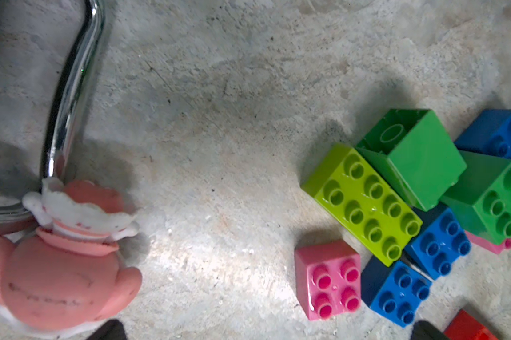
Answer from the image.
Does the pink toy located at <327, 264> appear to the left or to the right of the pink figurine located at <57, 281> in the frame?
right
gripper too close to the lime oblong brick located at <345, 185>. which way should it move sideways, left or right?
left
Using the pink toy as the origin, is the lime oblong brick located at <345, 185> up or down along the image's vertical axis?
up
Going by the picture alone, is the lime oblong brick located at <345, 185> up or down from the pink figurine? One word.
up
